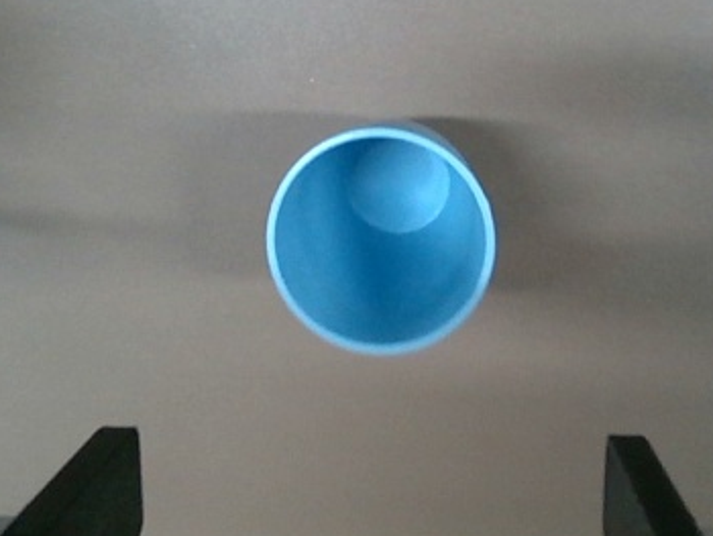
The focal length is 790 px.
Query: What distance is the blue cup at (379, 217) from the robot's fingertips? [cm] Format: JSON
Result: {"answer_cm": 21.2}
